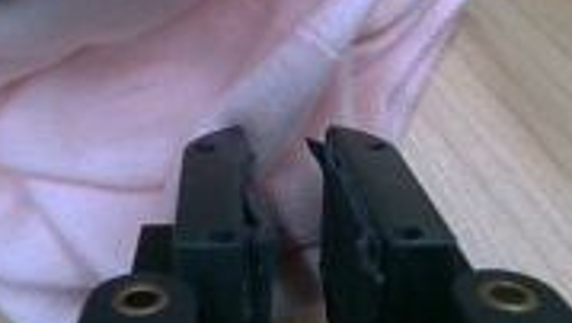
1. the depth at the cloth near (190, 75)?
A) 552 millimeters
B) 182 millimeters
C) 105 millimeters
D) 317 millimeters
C)
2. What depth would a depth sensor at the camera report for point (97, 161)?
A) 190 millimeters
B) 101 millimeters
B)
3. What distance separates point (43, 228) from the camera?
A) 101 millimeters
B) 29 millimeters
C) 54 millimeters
A)
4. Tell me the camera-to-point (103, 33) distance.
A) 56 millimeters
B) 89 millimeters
B)
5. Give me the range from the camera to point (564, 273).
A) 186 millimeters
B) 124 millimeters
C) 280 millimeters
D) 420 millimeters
B)
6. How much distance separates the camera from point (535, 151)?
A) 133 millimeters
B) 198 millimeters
A)
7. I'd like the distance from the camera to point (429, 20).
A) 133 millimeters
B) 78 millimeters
A)
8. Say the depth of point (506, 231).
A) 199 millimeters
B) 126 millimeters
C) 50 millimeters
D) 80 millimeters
B)
